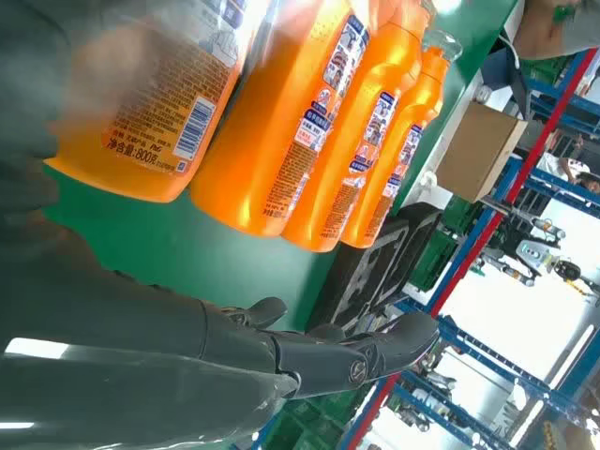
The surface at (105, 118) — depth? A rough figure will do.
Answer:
Roughly 187 millimeters from the viewpoint.
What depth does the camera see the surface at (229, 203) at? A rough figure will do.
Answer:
309 millimeters.
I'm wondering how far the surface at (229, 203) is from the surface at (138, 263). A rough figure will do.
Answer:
It comes to 98 millimeters.
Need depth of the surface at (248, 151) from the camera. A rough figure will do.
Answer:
Depth: 302 millimeters.
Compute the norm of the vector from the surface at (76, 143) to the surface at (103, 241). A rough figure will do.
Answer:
I'd say 132 millimeters.
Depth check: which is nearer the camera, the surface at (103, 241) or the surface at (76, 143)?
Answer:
I'd say the surface at (76, 143).
